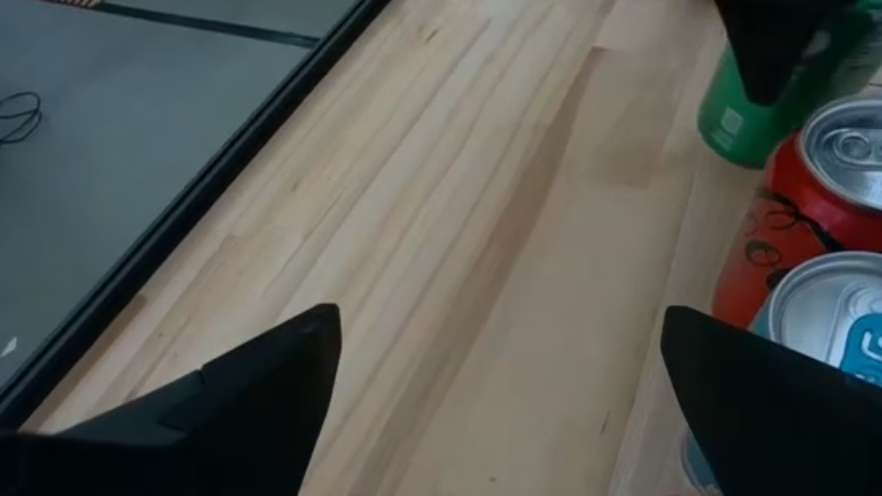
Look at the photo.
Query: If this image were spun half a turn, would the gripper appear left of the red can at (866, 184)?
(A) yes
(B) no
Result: (B) no
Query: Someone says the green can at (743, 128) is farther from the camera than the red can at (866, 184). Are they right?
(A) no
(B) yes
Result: (B) yes
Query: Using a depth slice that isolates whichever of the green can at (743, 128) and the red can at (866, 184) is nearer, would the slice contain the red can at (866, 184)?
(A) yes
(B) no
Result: (A) yes
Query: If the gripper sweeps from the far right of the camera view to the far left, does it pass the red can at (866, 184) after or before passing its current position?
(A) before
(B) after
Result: (A) before
